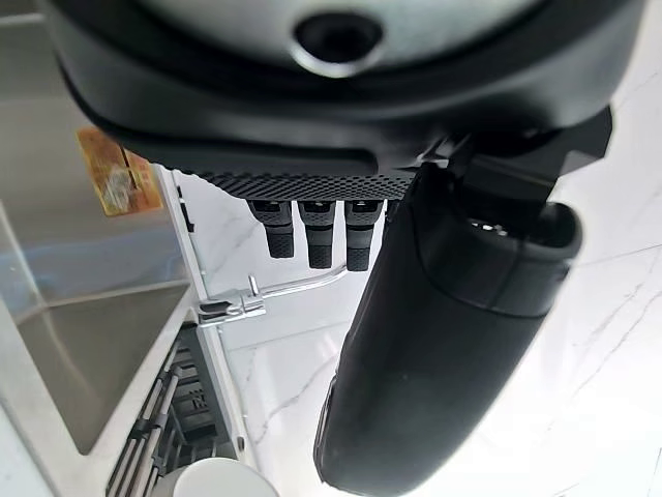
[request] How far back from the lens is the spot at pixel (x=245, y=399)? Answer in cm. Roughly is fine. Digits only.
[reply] 67
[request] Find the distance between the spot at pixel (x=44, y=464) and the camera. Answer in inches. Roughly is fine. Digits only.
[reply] 4
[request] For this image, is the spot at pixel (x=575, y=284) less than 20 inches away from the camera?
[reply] No.
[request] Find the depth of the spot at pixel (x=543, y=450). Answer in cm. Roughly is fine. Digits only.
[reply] 88
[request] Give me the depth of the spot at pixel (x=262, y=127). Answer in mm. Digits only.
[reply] 57
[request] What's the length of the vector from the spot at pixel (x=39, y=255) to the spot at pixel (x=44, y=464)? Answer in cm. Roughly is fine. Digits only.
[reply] 41
